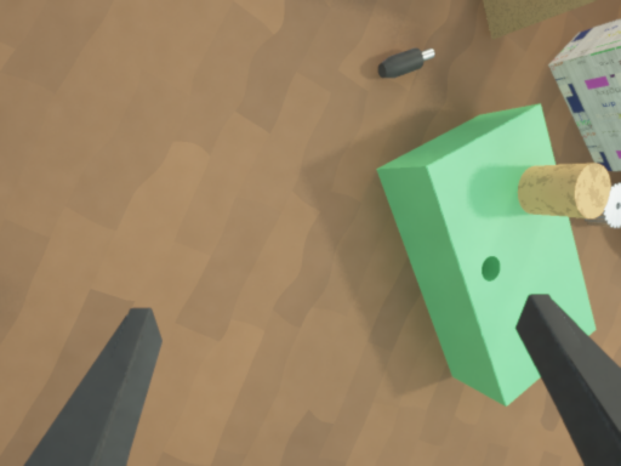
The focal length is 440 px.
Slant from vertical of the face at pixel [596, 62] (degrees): 0
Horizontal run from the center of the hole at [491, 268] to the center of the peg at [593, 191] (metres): 0.050
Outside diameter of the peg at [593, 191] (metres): 0.026
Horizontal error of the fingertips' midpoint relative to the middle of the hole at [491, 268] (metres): 0.121
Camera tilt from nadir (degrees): 25
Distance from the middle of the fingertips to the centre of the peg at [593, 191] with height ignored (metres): 0.154
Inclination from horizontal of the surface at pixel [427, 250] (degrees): 90
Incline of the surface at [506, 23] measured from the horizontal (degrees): 90
